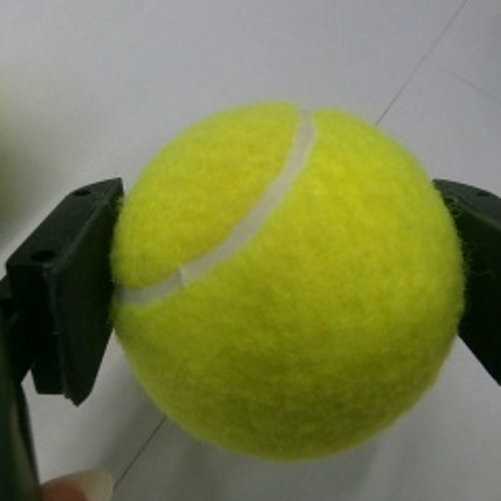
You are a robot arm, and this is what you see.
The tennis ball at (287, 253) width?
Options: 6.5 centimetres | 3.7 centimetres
6.5 centimetres
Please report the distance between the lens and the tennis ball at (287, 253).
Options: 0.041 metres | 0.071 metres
0.071 metres
